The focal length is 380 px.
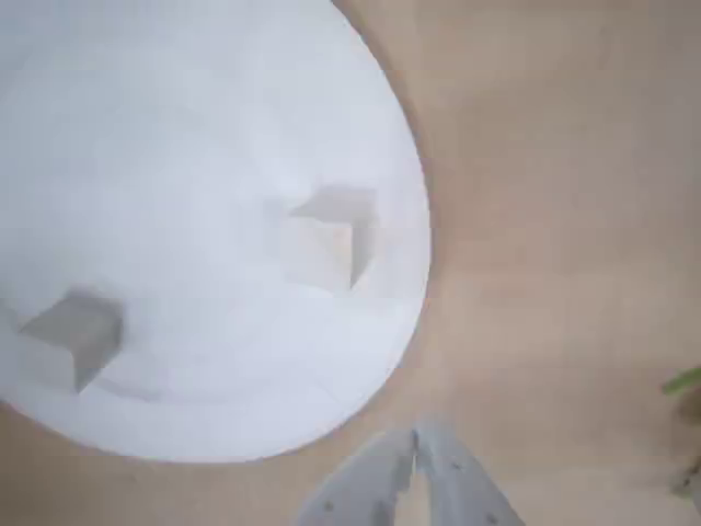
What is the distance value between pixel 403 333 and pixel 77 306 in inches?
4.99

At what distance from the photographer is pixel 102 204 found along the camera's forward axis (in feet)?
0.455

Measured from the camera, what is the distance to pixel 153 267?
0.477ft

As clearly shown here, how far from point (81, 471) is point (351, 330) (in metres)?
0.191

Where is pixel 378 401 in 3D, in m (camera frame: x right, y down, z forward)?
(0.023, 0.045, 0.151)

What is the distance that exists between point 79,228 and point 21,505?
0.684ft

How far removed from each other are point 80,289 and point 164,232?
4.3cm

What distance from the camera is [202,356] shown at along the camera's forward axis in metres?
0.157

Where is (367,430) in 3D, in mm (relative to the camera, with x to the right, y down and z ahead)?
(20, 59, 158)

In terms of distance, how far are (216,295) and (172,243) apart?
0.98 inches

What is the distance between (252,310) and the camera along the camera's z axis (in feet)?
0.485

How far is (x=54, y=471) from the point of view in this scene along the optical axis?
0.220 m

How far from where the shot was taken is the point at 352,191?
0.120 metres

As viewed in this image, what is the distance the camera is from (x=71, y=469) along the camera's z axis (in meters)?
0.218

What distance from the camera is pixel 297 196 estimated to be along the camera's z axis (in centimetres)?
12.6

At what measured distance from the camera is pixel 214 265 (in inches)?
5.67

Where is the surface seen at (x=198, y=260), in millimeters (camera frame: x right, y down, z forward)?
(-46, -10, 144)
